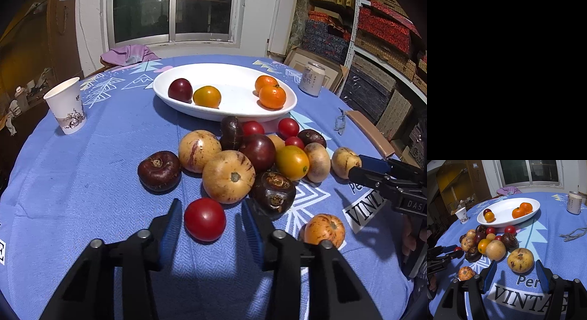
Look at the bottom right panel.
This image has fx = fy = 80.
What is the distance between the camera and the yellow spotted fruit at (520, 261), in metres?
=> 0.113 metres
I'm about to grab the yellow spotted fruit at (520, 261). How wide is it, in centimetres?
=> 4.4 centimetres
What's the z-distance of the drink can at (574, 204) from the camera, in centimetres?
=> 21.7 centimetres
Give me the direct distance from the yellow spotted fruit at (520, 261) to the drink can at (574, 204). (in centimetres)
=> 29.6 centimetres
